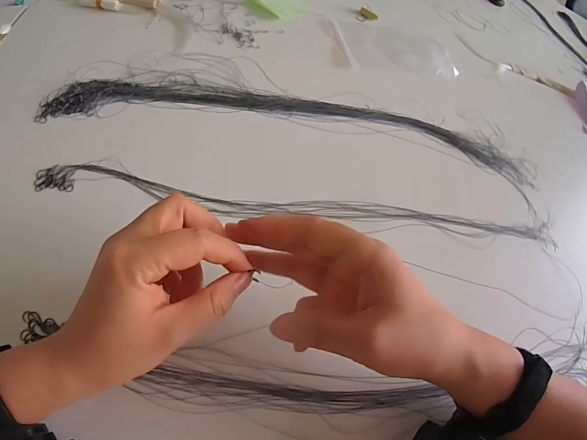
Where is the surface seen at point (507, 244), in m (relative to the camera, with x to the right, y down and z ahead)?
(0.211, 0.023, 0.345)

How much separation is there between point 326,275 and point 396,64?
31.2 cm

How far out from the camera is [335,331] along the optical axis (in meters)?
0.190

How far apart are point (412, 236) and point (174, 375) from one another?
21.8 centimetres

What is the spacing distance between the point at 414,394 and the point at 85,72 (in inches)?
16.61

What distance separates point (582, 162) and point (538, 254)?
0.702ft

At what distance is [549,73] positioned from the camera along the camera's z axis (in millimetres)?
559

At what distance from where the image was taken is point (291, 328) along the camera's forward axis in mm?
203

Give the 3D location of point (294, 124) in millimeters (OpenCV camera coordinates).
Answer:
(2, -87, 355)

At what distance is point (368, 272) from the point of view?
0.201 m

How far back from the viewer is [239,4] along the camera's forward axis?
0.438m

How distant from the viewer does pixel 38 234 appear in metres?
0.263

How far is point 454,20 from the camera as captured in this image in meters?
0.542

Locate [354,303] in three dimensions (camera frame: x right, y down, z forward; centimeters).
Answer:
(3.3, 4.4, 20.5)

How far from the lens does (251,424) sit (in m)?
0.234

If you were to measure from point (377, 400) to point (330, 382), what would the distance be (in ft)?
0.128

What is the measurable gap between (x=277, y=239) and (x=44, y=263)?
0.598 ft

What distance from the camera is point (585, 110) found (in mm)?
503
